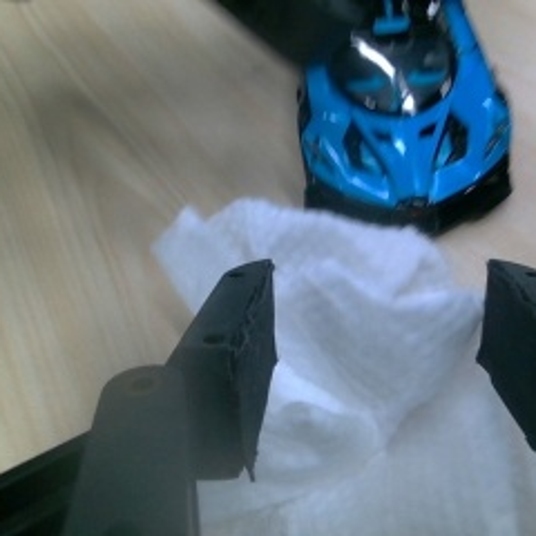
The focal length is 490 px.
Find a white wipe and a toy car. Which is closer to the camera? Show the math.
White wipe: at (394, 456), depth ≈ 9.7 cm
Toy car: at (405, 119), depth ≈ 15.2 cm
Compare the depths: 9.7 < 15.2
Closer to the camera: white wipe
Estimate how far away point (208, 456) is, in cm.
6.6
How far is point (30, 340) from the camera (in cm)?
14.7
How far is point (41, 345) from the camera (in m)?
0.146
